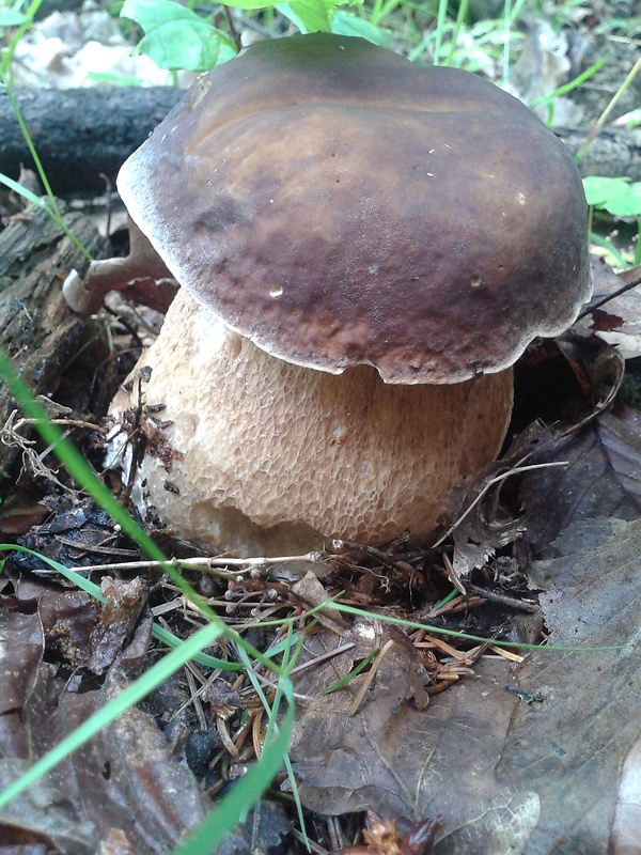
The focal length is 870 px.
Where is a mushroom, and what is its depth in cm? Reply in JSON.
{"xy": [343, 291], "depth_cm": 18.9}
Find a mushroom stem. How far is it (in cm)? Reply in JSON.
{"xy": [298, 444], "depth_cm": 22.3}
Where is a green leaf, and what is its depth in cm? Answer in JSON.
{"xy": [182, 46], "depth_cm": 26.0}
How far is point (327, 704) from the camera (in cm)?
19.9
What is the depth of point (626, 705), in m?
0.19
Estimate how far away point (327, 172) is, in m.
0.19
